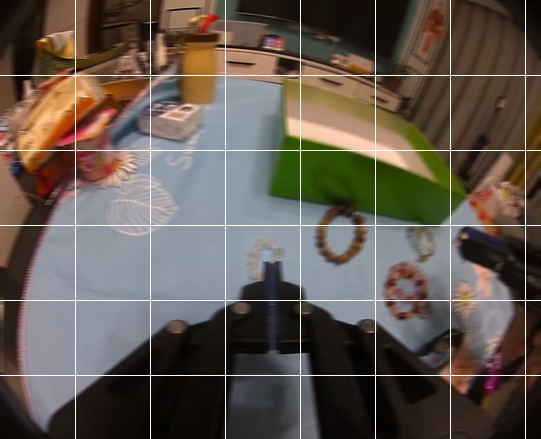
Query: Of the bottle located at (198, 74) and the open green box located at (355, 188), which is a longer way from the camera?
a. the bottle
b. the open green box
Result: a
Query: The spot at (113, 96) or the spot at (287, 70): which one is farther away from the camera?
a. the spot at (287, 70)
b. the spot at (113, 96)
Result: a
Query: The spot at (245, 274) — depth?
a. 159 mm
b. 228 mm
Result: a
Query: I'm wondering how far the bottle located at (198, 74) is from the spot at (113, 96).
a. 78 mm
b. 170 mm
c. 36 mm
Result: b
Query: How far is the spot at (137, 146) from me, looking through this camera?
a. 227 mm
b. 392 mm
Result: a
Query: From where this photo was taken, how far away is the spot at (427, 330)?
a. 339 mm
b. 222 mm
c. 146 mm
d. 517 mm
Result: c
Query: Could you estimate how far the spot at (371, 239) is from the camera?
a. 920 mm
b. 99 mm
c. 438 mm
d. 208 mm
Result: d
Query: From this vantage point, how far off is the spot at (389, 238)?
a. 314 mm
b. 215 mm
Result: b
